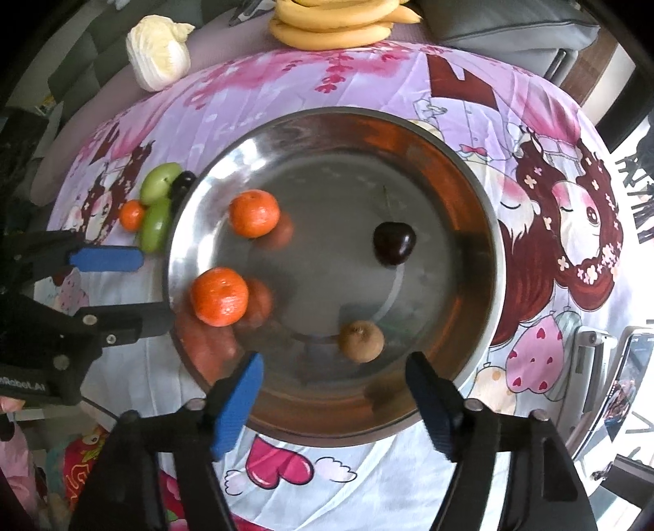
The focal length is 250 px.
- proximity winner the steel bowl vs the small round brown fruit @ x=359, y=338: The small round brown fruit.
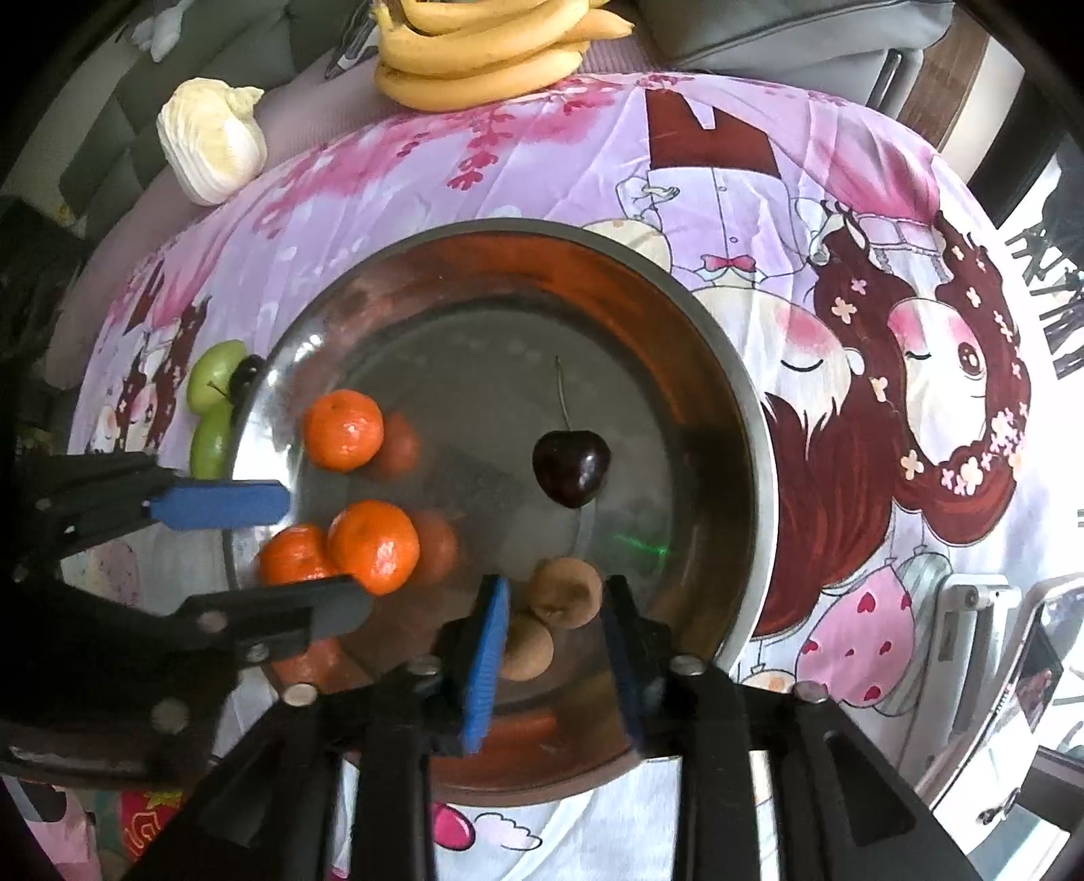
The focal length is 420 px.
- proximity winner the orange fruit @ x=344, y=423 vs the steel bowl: The orange fruit.
